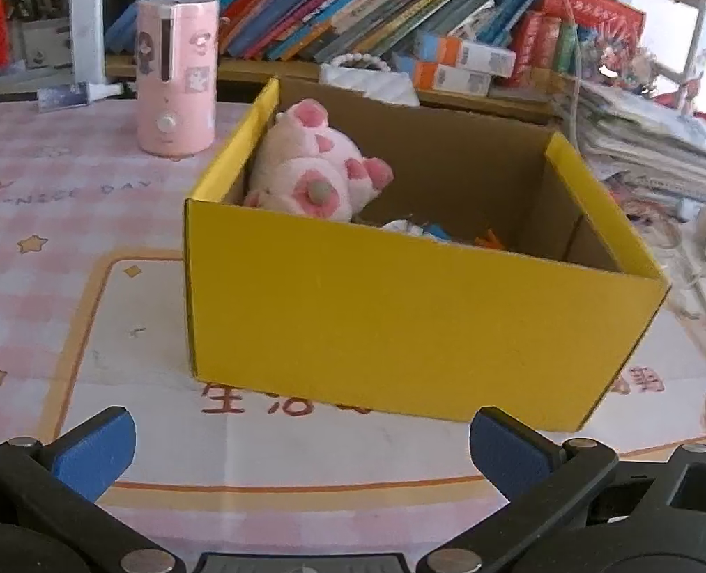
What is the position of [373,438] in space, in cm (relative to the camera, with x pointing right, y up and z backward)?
(1.2, -8.3, -27.9)

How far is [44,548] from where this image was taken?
5.1 centimetres

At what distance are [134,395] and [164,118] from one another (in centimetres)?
32.0

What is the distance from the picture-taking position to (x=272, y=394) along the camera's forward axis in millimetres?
292

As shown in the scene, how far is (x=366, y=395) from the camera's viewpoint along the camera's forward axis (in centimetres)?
28.6

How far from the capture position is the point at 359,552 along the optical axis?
0.225 m

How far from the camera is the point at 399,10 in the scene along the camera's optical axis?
699mm

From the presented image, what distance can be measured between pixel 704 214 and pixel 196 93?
0.605m

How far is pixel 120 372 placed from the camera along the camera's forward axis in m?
0.282

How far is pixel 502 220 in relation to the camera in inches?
17.76

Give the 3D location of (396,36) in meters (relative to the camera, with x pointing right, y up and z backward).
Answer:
(0.073, 0.374, -0.719)

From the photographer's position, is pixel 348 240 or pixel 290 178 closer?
pixel 348 240

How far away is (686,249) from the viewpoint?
1.713 ft

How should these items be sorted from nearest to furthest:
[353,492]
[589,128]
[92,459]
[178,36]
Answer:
1. [92,459]
2. [353,492]
3. [178,36]
4. [589,128]

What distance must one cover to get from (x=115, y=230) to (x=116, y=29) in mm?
457

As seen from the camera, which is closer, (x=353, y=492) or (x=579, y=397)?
(x=353, y=492)

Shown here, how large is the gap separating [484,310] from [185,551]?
0.179m

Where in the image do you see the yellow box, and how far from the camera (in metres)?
[387,327], 0.253 metres
